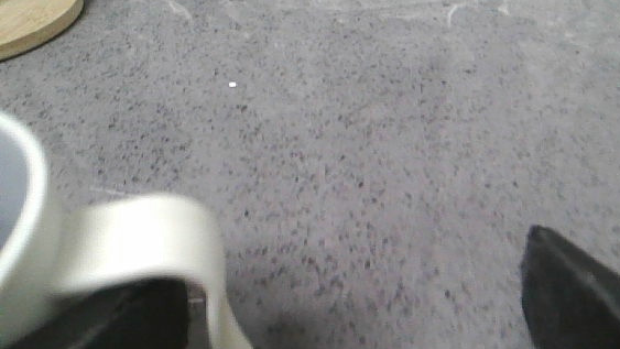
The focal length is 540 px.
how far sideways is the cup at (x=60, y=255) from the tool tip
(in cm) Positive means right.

-5.2

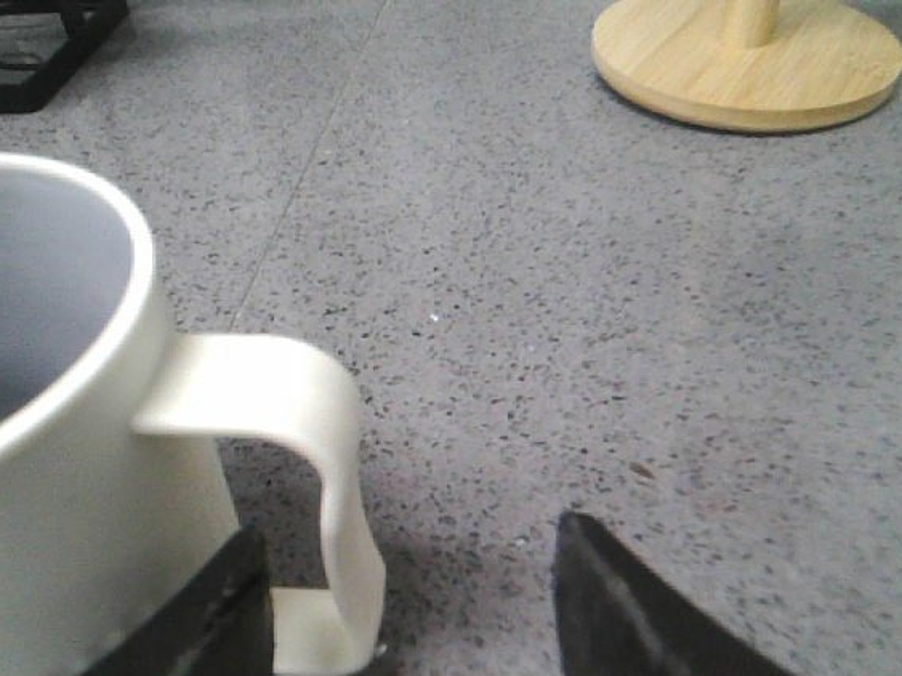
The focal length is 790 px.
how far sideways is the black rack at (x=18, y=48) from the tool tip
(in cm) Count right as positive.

-19.8

